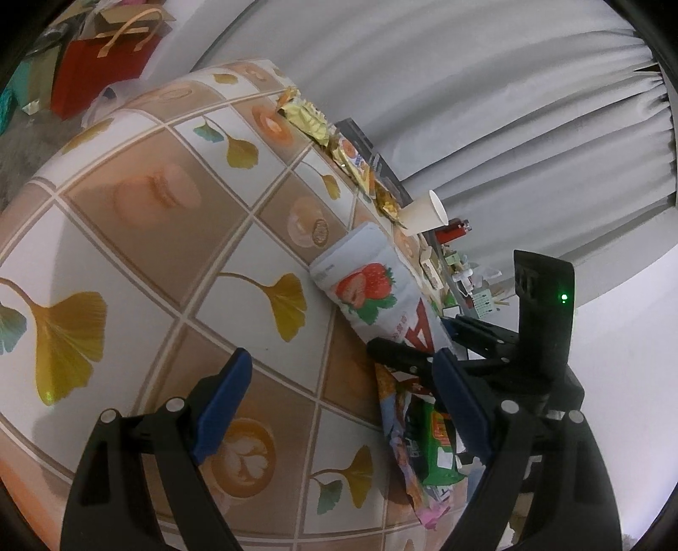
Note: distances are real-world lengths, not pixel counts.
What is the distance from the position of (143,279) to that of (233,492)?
0.116 m

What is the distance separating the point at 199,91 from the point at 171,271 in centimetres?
19.3

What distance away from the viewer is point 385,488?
0.176 meters

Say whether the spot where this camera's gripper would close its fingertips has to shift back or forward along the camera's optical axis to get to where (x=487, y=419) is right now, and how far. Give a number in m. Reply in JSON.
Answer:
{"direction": "back", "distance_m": 0.068}

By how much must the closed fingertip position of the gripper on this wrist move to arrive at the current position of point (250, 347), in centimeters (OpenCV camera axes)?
(-5.1, 0.0, 1.1)

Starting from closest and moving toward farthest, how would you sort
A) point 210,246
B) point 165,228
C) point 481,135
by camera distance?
point 165,228 < point 210,246 < point 481,135

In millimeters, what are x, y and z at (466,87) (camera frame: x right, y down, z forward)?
(503, -791, 724)

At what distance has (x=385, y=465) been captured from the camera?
0.620 feet

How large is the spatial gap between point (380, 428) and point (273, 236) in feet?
0.606

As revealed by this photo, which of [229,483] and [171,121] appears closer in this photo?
[229,483]

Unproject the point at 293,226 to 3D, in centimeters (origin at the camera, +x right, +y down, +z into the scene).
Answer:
(-4.0, -5.1, 21.7)

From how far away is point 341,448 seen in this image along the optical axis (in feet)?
0.532

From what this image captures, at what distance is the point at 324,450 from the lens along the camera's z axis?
15.0 centimetres

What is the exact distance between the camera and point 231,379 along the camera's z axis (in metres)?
0.090

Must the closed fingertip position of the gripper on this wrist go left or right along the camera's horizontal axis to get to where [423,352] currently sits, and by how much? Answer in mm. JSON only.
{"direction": "right", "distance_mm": 59}

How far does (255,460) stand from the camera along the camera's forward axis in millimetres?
112

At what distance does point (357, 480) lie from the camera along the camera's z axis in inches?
6.26

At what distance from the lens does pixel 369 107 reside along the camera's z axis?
0.846 metres

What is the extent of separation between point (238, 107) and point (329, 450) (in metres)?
0.321

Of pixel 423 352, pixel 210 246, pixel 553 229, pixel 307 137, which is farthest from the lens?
pixel 553 229

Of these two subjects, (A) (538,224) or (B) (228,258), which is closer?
(B) (228,258)

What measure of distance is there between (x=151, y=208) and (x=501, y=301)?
1.623 m

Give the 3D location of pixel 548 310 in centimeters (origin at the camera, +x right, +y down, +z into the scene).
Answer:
(12.8, 1.5, 12.2)

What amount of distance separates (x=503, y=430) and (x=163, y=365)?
13.6cm

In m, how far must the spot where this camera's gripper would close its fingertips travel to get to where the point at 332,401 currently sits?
0.066

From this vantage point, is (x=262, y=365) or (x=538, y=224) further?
(x=538, y=224)

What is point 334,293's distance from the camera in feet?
0.612
